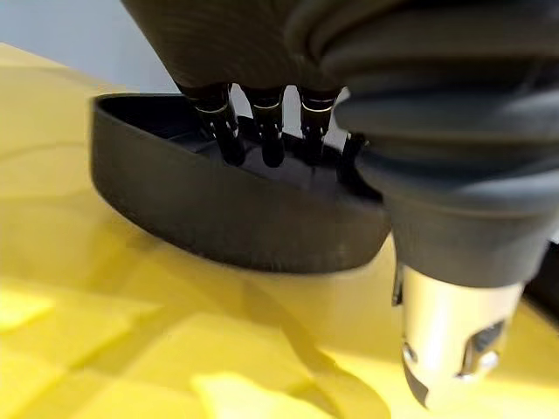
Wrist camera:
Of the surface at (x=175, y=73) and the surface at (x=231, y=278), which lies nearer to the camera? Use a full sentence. Looking at the surface at (x=175, y=73) and the surface at (x=231, y=278), what sits nearer the lens is the surface at (x=175, y=73).
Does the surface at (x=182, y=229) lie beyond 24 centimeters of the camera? No.
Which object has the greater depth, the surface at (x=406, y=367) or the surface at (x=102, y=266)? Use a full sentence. Between the surface at (x=406, y=367) and the surface at (x=102, y=266), the object deeper in the scene is the surface at (x=102, y=266).
